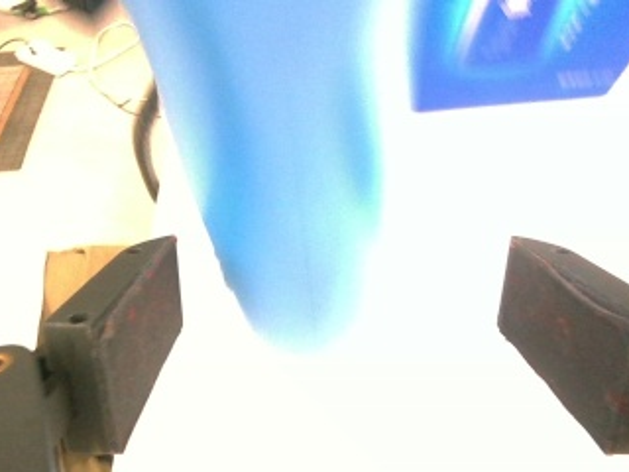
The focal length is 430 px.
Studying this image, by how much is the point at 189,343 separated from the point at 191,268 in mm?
53

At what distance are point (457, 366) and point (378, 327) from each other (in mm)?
50

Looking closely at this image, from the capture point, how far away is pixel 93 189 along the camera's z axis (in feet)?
3.57

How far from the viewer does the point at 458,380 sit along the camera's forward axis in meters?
0.25

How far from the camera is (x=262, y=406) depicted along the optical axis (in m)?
0.24

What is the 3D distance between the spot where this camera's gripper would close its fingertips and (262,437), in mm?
163

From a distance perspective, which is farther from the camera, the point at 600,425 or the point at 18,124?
the point at 18,124

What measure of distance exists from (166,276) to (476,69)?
0.34 m

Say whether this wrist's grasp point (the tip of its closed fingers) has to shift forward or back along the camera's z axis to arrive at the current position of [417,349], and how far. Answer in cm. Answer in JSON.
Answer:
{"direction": "forward", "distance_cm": 14.6}

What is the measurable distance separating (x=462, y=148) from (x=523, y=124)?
0.06 meters

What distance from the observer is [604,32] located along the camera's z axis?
0.33 metres

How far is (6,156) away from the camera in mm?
1154

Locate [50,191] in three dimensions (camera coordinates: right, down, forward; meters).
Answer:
(-0.689, -0.115, 1.085)

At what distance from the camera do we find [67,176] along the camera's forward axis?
43.76 inches

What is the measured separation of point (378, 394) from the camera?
0.24 m

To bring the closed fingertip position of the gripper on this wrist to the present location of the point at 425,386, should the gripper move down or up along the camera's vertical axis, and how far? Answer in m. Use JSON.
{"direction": "down", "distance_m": 0.080}

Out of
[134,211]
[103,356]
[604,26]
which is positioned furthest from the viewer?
[134,211]

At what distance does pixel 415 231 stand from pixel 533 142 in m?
0.14

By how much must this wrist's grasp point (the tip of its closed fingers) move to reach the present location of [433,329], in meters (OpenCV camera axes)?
(0.068, 0.051, 0.153)

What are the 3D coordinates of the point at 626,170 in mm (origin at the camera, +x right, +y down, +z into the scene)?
(238, -50, 333)

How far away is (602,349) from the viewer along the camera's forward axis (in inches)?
2.65

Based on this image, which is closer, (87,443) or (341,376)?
(87,443)

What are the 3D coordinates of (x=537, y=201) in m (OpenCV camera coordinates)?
(0.164, -0.025, 0.318)

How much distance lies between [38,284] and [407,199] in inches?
12.81

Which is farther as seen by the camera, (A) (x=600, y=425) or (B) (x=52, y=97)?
(B) (x=52, y=97)

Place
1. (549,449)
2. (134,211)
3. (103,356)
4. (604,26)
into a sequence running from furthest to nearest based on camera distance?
(134,211) → (604,26) → (549,449) → (103,356)

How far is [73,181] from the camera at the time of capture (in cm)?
110.1
